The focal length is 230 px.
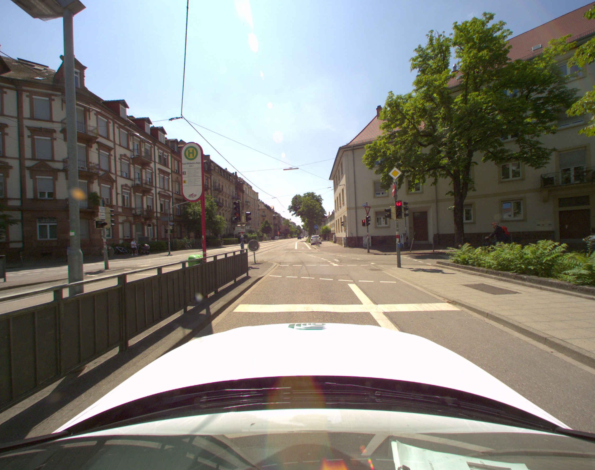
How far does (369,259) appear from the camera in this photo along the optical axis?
44.7 ft

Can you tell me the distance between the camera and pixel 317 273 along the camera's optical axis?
30.8 feet

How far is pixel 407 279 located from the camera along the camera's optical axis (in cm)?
775

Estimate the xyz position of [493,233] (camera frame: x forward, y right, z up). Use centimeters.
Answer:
(1063, 927, 9)

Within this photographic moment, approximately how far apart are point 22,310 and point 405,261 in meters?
13.8

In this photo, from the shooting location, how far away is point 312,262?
42.8 ft

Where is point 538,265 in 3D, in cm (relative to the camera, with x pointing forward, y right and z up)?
(600, 647, -81)

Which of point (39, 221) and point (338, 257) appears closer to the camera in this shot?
point (338, 257)

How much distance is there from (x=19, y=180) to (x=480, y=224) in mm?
40163

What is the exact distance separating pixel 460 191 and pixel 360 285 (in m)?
17.8

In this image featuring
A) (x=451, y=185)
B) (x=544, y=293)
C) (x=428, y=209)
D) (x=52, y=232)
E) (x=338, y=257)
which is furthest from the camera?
(x=52, y=232)

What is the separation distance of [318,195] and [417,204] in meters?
44.4

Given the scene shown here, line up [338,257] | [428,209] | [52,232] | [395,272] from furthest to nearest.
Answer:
1. [52,232]
2. [428,209]
3. [338,257]
4. [395,272]

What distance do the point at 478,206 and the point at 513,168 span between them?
11.7ft

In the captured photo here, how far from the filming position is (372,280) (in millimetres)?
7790

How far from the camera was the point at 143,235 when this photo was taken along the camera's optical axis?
31.3 m

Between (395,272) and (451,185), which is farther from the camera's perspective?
(451,185)

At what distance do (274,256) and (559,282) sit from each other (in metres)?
14.4

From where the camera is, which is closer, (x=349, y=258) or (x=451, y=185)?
(x=349, y=258)

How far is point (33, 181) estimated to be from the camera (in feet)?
70.8

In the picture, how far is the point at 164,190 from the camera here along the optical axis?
117 feet

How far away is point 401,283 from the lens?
718cm

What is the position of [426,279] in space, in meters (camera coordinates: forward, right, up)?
(7.52, 4.28, -1.45)
